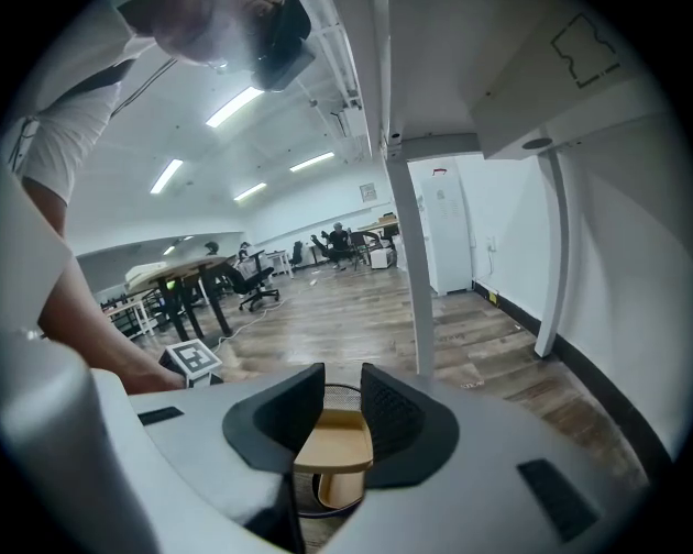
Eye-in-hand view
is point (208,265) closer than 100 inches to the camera yes
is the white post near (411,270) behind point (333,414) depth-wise yes
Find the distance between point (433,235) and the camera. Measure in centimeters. It's about 106.9 centimeters away.
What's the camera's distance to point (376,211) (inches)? Around 206.6 inches.
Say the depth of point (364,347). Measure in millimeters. I'd say 812 millimeters.
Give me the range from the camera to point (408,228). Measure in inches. Looks like 14.1 inches.
